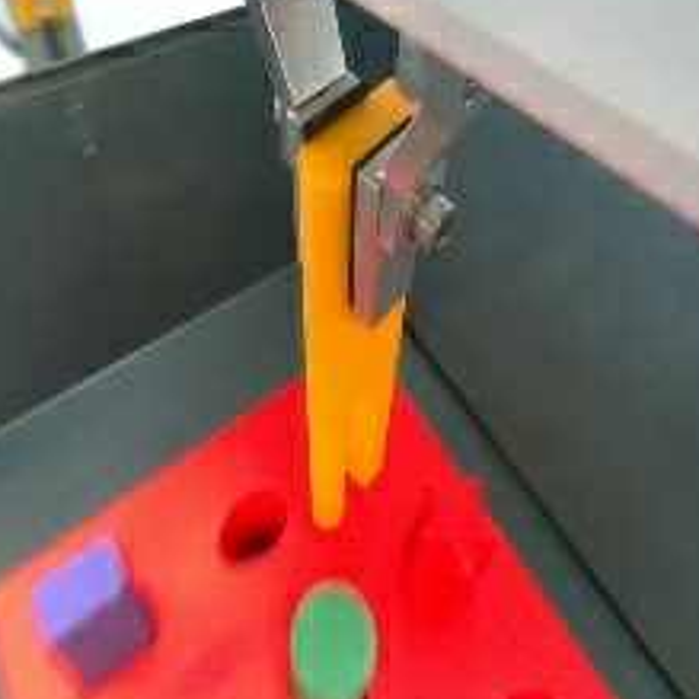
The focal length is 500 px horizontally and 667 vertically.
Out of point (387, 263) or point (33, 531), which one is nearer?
point (387, 263)

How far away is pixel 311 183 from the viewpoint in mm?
126

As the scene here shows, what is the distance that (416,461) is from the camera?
0.934 feet

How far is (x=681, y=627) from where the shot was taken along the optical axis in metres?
0.279

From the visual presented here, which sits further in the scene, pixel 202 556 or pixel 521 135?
pixel 521 135

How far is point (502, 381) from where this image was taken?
1.146 feet

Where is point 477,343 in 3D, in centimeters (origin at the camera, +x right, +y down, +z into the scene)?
(9.2, -0.3, 36.3)

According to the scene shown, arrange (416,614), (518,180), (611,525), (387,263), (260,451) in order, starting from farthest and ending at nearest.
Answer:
(518,180) > (611,525) > (260,451) > (416,614) > (387,263)

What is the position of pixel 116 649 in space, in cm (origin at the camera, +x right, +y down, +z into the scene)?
(-10.1, 9.7, 20.7)

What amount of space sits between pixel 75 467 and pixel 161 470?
56 millimetres

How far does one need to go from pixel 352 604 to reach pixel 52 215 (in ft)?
0.832

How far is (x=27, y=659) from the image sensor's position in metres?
0.216

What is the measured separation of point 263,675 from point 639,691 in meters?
0.214

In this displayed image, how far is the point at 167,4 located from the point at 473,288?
29.9 cm

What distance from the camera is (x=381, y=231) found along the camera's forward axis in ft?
0.417

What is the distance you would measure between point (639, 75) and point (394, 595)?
0.218 metres

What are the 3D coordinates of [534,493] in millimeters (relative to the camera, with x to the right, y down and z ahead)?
(122, 71, 332)

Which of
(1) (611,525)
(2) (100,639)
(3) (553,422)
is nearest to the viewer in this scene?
(2) (100,639)

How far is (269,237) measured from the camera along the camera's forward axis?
1.312ft

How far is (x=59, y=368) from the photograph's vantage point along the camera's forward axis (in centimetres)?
33.4

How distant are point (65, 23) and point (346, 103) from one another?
0.912 ft

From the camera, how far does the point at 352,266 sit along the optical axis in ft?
0.479
